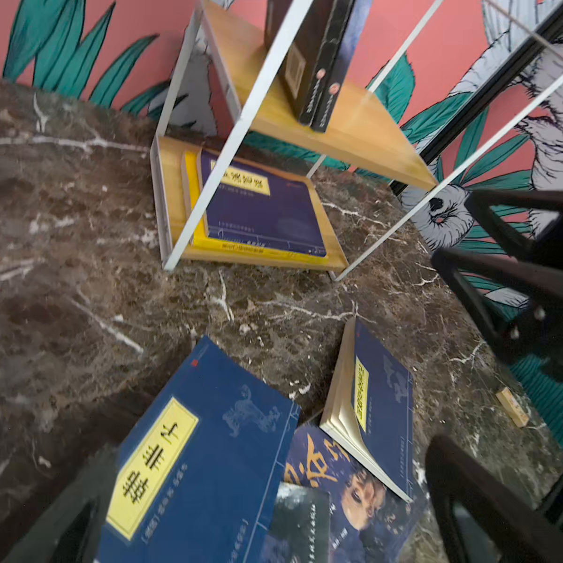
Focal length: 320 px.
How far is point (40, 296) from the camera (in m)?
0.301
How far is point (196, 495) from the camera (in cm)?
24.2
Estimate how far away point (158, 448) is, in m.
0.249
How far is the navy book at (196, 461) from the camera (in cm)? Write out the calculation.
Physical size: about 13.4 cm
Endpoints: (123, 442), (278, 483)
Size in the image = sqrt((278 - 123)^2 + (483 - 442)^2) = 160 px
Depth = focal length * physical size / size in the image = 320 * 13.4 / 160 = 26.8 cm
